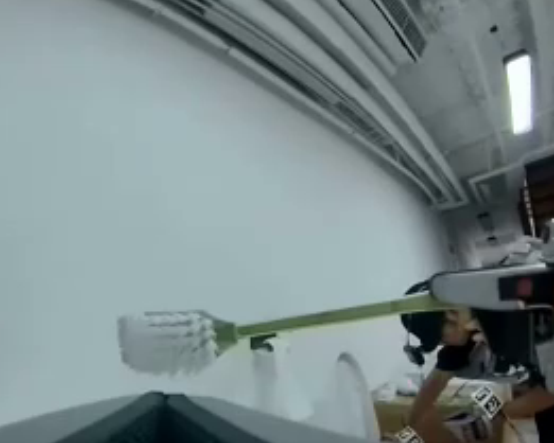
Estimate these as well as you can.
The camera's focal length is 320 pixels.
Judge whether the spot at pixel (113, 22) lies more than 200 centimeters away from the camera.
No.
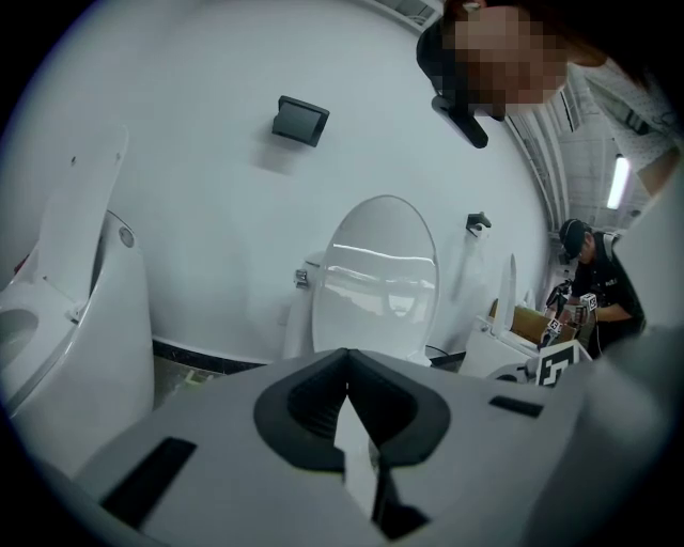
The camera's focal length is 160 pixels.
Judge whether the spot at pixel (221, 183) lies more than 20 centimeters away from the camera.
Yes.
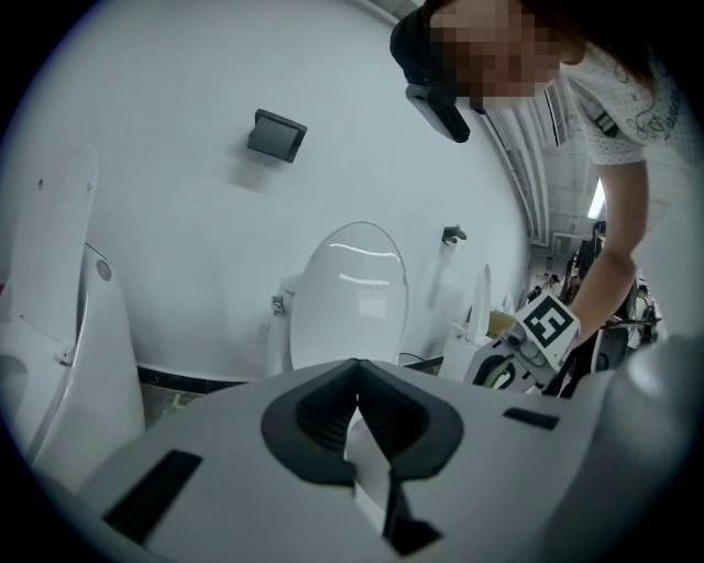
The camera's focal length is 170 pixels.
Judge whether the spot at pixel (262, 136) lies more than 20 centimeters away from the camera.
Yes.
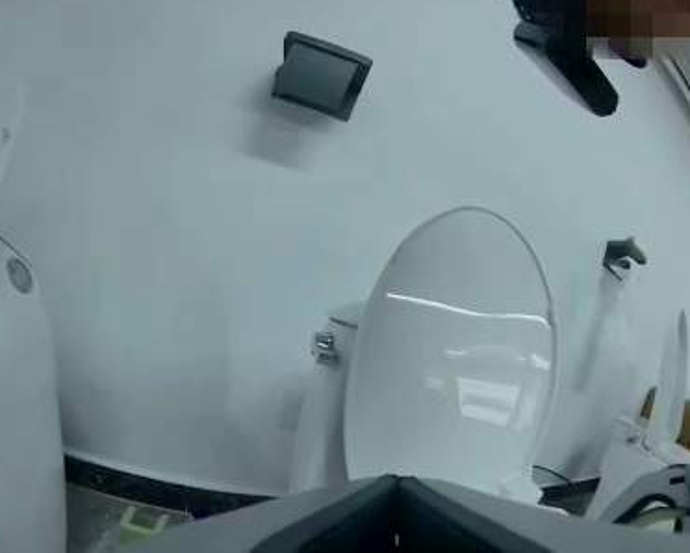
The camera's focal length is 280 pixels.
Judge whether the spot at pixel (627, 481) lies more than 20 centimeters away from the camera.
Yes.
